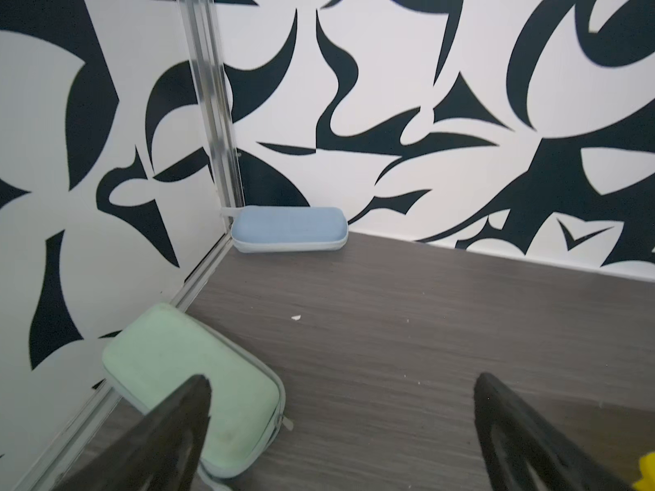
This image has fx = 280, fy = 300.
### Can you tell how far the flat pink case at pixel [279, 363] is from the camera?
This image doesn't seem to have a flat pink case in it.

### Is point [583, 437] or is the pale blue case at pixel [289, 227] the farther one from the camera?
the pale blue case at pixel [289, 227]

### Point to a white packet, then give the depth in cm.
No white packet in view, so I can't say.

